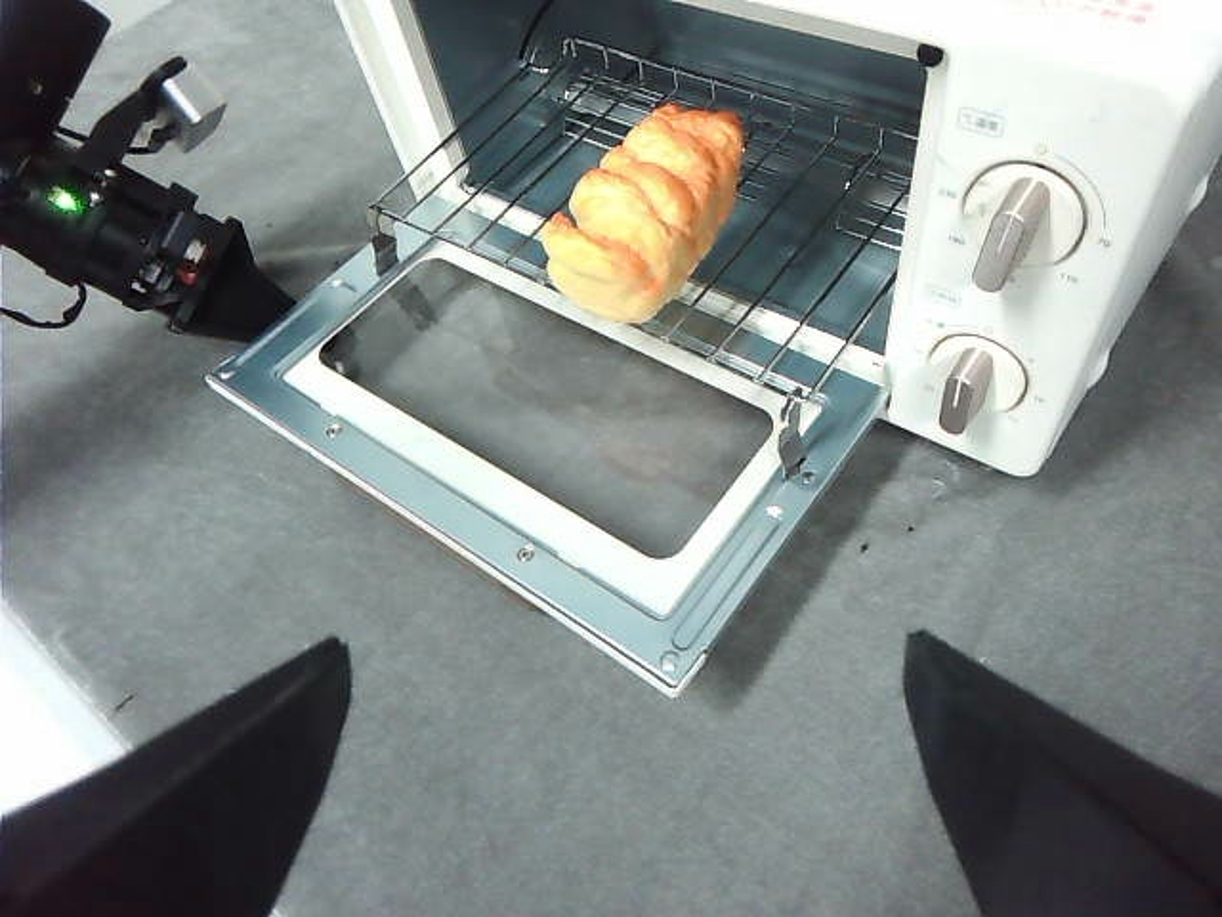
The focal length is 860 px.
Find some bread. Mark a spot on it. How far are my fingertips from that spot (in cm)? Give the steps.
Where the fingertips would meet: at (633, 662), depth ≈ 12.3 cm
Bread: at (646, 182), depth ≈ 34.9 cm
Forward = object depth - fingertip depth = 34.9 - 12.3 = 22.6 cm
Right of the fingertips ≈ 0.7 cm
Down from the fingertips ≈ -14.0 cm
Total distance = √(forward² + right² + down²) = √(22.6² + 0.7² + (-14.0)²) = 26.6 cm
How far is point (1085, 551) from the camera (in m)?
0.36
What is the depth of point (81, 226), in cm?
40.3
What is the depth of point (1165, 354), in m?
0.41
